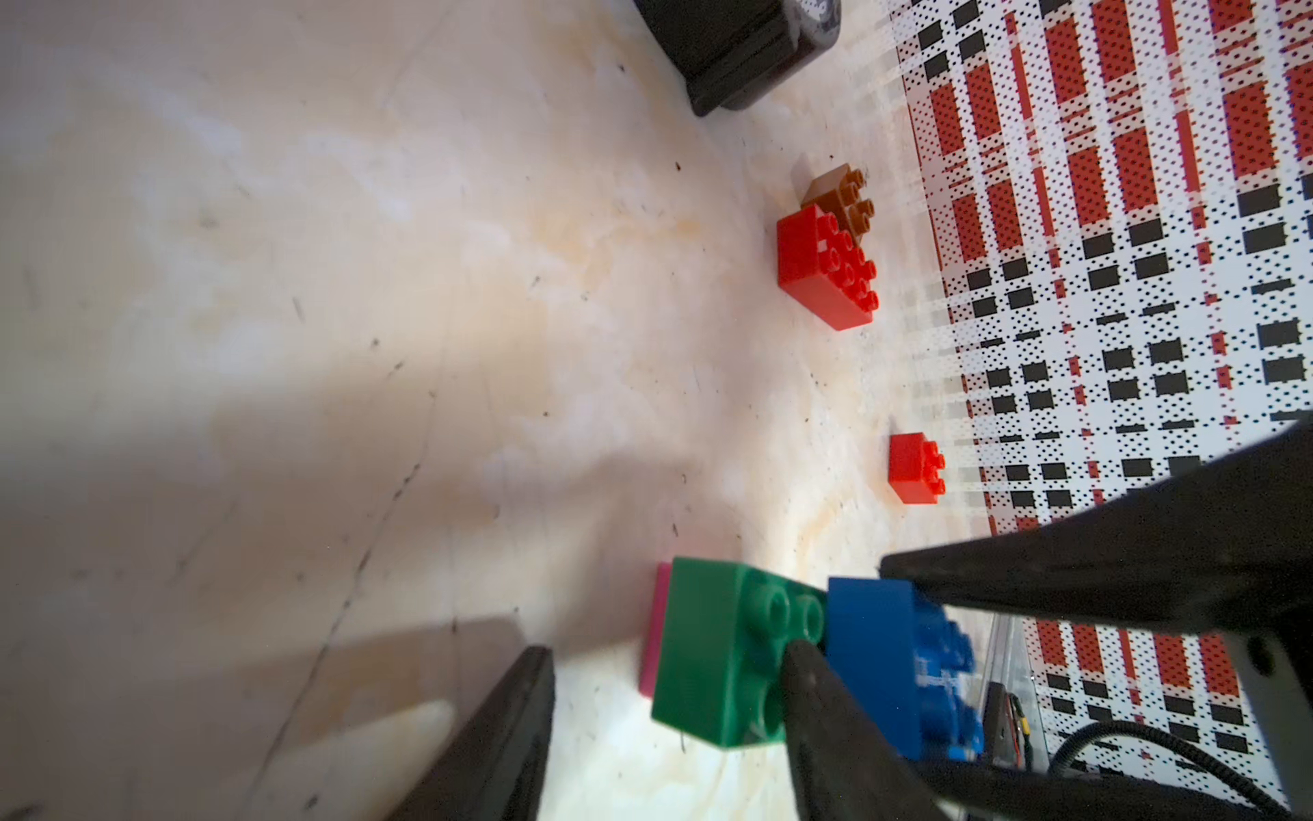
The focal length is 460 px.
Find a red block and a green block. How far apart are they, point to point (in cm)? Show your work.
Red block: at (827, 275), depth ≈ 20.2 cm
Green block: at (736, 611), depth ≈ 9.6 cm
Gap in the image plane ≈ 10.9 cm
Depth gap = 20.2 - 9.6 = 10.6 cm
Straight-line distance = sqrt(gap in the image plane^2 + depth gap^2) = sqrt(10.9^2 + 10.6^2) = 15.2 cm
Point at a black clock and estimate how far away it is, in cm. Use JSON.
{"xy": [736, 44], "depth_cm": 15.8}
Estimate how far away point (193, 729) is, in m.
0.063
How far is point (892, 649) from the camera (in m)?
0.102
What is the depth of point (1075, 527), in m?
0.095
